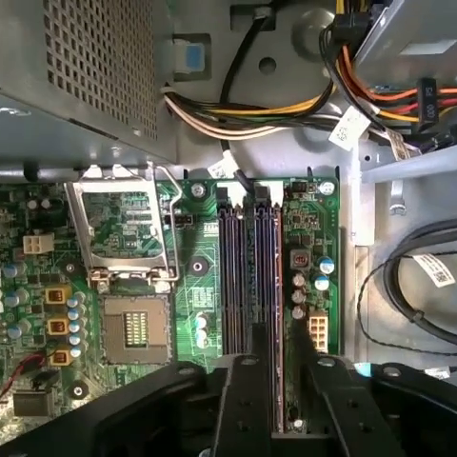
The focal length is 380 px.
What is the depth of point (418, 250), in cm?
22.4
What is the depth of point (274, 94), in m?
0.216
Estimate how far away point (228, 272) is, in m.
0.210
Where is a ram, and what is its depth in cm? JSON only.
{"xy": [278, 305], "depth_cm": 20.3}
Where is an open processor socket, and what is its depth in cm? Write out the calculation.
Location: (133, 328)
Edges: (137, 297), (137, 364)
Size in the image = 364 - 297 = 67 px
Real size ≈ 4.0 cm
Distance = focal length * real size / size in the image = 380 * 4.0 / 67 = 22.7 cm
